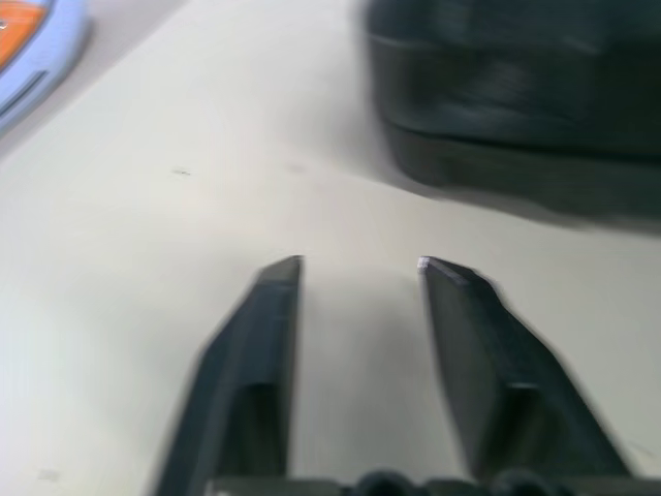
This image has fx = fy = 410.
Q: Less than 0.1 m between the lens and the spot at (265, 331)?
Options: No | Yes
A: Yes
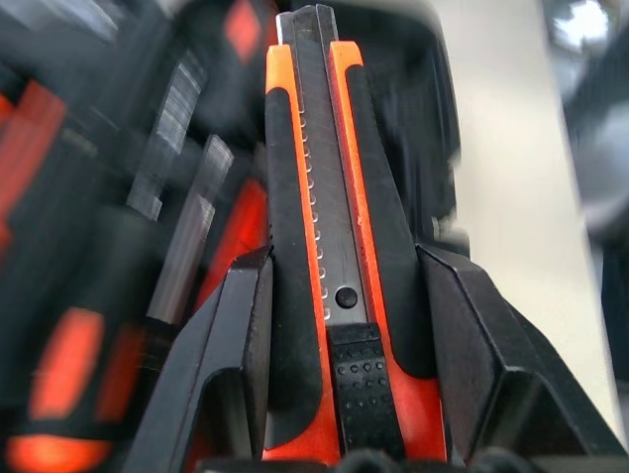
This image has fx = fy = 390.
Q: Less than 0.2 m between the lens and the spot at (47, 333)?
Options: Yes | No
A: Yes
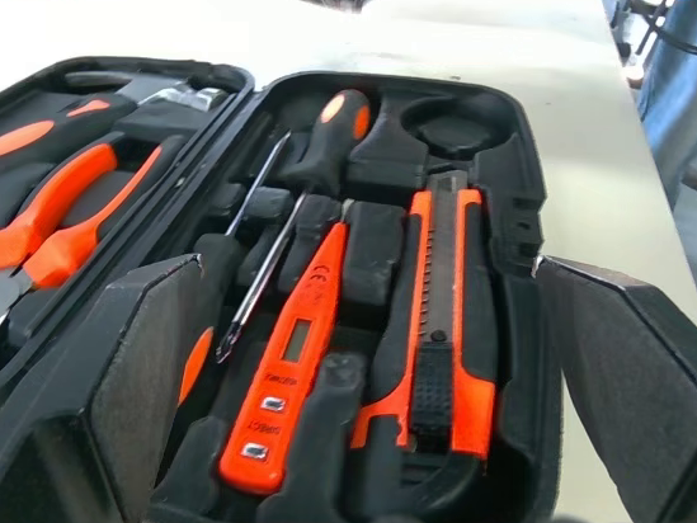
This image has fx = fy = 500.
Q: Less than 0.4 m between the lens and the spot at (488, 356)?
Options: Yes | No
A: Yes
